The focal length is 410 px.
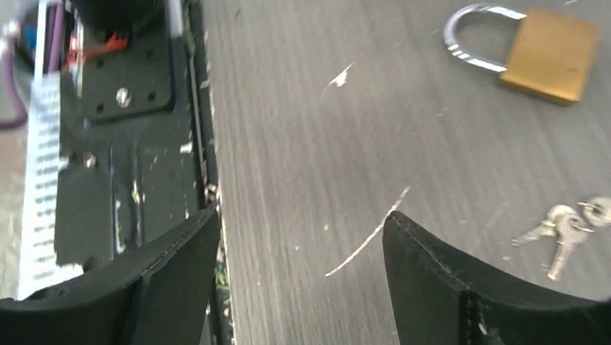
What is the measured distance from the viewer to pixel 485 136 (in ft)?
0.92

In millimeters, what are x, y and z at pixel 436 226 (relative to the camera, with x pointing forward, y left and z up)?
(263, -84, -35)

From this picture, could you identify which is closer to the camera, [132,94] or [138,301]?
[138,301]

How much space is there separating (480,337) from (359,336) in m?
0.19

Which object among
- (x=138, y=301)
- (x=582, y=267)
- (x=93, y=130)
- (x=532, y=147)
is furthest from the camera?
(x=93, y=130)

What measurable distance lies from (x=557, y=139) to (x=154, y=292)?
0.28m

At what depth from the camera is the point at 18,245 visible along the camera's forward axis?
0.924ft

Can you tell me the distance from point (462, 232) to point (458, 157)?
0.05 metres

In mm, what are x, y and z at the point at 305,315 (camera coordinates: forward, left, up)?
(252, 0, -88)

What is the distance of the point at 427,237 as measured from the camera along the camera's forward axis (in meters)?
0.11

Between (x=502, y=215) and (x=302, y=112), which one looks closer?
(x=502, y=215)

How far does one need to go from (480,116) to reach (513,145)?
1.14 inches

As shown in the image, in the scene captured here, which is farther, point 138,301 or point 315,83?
point 315,83

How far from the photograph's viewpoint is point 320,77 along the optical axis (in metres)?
0.31

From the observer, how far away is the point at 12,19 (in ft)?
1.17

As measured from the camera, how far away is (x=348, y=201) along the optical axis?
0.899ft

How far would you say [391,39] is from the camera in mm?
314

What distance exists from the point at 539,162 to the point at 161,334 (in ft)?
0.86

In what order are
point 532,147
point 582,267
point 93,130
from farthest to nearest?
point 93,130 > point 532,147 > point 582,267

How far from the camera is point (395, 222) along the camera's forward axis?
0.13m

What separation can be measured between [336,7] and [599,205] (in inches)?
9.25

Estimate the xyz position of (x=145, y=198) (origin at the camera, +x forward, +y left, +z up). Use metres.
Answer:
(0.287, 0.113, -0.018)

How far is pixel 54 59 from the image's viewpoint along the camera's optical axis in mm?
337
